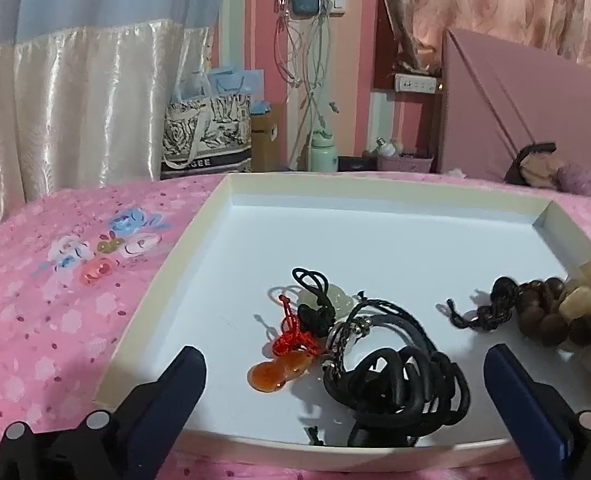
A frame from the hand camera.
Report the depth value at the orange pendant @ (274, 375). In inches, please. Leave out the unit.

6.5

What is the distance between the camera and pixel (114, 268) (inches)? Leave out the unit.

9.5

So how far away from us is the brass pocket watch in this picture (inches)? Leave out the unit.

Not visible

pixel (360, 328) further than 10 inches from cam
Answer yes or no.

No

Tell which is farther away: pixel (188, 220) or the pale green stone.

pixel (188, 220)

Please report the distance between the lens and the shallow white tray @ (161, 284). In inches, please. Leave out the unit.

7.6

